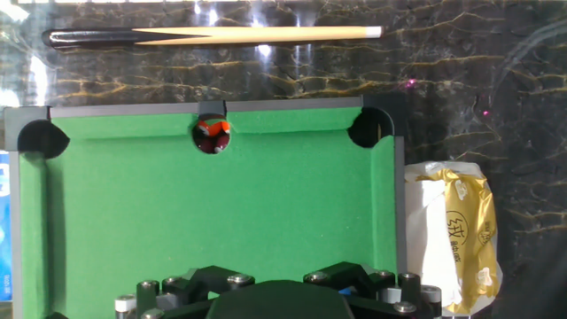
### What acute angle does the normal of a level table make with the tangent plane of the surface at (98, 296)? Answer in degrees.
89 deg

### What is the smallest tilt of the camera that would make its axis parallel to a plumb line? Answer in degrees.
0 deg

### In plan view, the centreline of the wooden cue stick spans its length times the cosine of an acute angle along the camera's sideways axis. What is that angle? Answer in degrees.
2 deg

